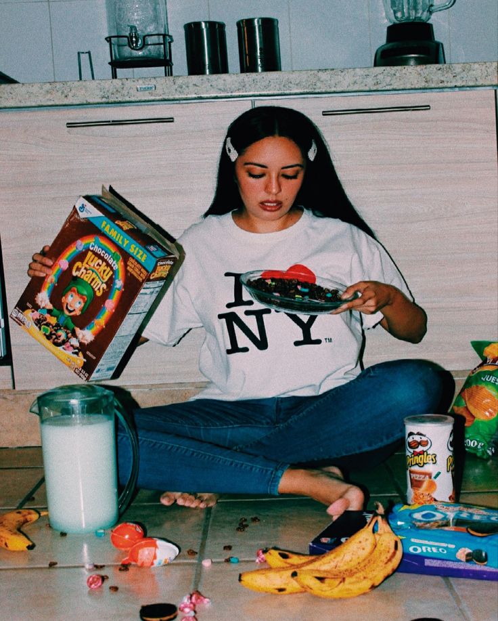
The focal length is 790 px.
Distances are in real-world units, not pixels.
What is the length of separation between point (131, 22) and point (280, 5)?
0.39 meters

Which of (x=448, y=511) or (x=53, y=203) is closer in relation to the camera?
(x=448, y=511)

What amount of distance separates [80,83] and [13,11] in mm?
590

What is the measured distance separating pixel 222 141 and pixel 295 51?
54 centimetres

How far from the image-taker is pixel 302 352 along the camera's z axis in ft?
4.76

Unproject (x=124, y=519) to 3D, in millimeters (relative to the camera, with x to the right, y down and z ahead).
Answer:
(-206, 344, 1299)

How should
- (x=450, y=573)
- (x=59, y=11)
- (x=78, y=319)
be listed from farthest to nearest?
1. (x=59, y=11)
2. (x=78, y=319)
3. (x=450, y=573)

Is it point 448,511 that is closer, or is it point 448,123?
point 448,511

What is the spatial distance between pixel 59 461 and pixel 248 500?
360 mm

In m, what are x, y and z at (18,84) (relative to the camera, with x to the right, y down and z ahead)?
(-0.48, -0.47, 1.64)

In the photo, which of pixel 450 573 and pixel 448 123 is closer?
pixel 450 573

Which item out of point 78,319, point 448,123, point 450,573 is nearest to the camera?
point 450,573

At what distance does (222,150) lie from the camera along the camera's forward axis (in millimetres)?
1618

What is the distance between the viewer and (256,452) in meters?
1.42

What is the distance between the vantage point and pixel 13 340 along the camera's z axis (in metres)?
1.73

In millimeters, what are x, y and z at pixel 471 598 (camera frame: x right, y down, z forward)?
(270, 350, 958)

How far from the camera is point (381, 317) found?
4.98 feet

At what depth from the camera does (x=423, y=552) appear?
40.1 inches

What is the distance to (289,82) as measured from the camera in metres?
1.63

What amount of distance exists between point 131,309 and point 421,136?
30.8 inches

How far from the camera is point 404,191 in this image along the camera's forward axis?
1697 millimetres

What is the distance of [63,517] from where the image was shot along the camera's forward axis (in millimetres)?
1219

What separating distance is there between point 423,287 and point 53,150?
85 centimetres
